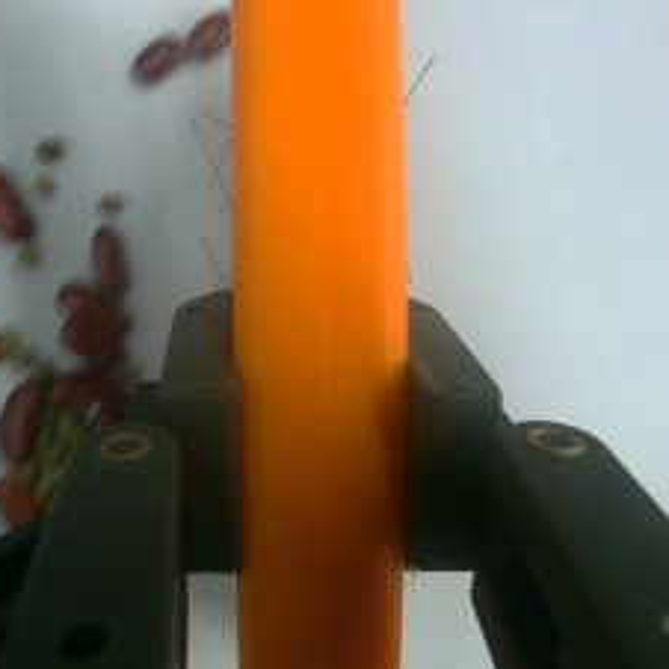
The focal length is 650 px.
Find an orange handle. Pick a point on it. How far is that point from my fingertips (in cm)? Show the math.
Where the fingertips would meet: at (304, 392), depth: about 11.2 cm
Orange handle: at (318, 51), depth: about 6.7 cm
Forward = object depth - fingertip depth = 6.7 - 11.2 = -4.5 cm
Right of the fingertips: about -0.2 cm
Down from the fingertips: about -3.8 cm
Distance = sqrt(forward^2 + right^2 + down^2) = sqrt((-4.5)^2 + (-0.2)^2 + (-3.8)^2) = 5.9 cm
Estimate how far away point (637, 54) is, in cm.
23.8
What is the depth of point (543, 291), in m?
0.211
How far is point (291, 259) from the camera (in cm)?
6.6
